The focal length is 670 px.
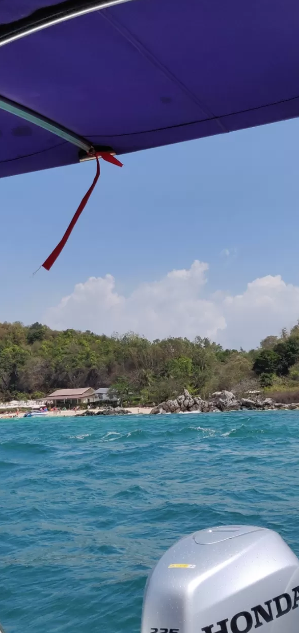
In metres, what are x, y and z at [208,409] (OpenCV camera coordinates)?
(2.77, 4.37, 31.70)

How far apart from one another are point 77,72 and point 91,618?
3.75 meters

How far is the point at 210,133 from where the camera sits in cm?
122

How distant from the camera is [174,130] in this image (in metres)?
1.22

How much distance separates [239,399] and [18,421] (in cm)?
1052

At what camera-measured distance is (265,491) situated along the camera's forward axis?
968cm

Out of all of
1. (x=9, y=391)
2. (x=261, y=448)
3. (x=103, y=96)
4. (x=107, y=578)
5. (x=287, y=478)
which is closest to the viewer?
(x=103, y=96)

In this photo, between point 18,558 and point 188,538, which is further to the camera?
point 18,558

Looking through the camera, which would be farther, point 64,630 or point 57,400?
point 57,400

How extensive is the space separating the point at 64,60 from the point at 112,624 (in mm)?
3599

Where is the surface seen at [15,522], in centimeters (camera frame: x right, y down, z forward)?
(-162, 248, 821)

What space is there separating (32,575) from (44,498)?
182 inches

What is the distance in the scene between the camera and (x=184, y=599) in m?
1.33

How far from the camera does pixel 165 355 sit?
4040 cm

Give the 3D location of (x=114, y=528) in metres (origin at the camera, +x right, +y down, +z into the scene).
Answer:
(-0.38, 2.31, 7.42)

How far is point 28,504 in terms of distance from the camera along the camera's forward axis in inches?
378

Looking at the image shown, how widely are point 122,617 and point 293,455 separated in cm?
1029

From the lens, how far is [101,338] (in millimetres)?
44125

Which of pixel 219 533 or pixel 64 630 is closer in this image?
pixel 219 533

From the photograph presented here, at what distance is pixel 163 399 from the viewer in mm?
35966

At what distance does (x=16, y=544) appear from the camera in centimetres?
695

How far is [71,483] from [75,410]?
2430 centimetres

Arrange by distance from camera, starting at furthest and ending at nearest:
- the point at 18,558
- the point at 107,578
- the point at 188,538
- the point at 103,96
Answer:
1. the point at 18,558
2. the point at 107,578
3. the point at 188,538
4. the point at 103,96
